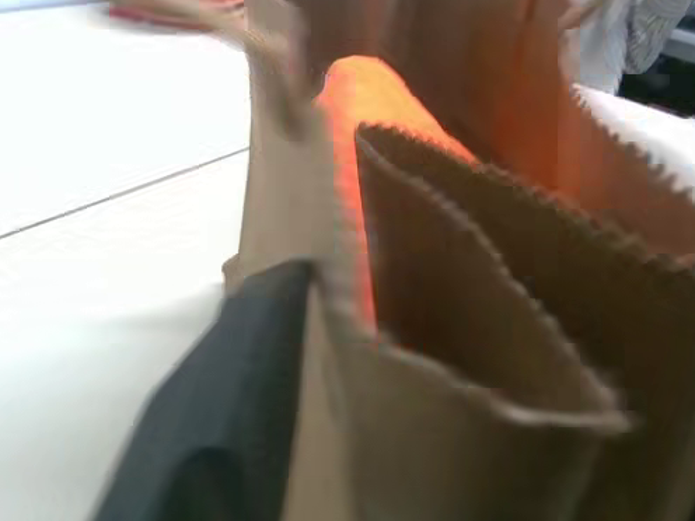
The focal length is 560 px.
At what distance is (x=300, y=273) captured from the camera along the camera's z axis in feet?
0.279

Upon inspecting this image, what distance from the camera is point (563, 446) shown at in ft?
0.216

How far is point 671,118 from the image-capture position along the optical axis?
0.639 metres

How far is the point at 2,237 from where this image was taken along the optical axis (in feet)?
1.035

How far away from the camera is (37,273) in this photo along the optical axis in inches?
11.56

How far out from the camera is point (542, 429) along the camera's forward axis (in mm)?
66

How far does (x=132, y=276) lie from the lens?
0.981 ft

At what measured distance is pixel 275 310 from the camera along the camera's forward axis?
77mm

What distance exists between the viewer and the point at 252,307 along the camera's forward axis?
0.255 ft
